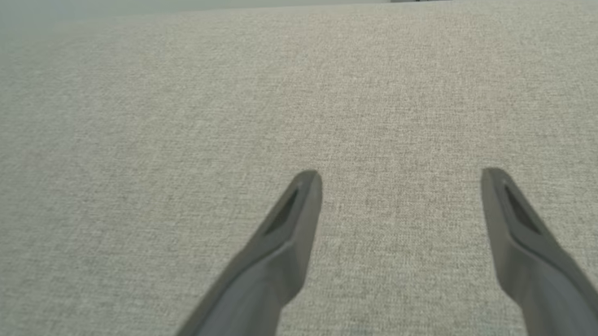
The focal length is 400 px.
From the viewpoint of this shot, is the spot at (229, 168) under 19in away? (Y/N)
Y
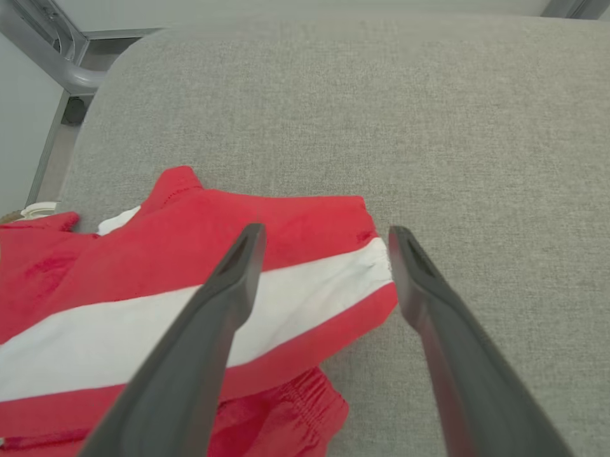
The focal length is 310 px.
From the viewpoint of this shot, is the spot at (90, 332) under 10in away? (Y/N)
Y
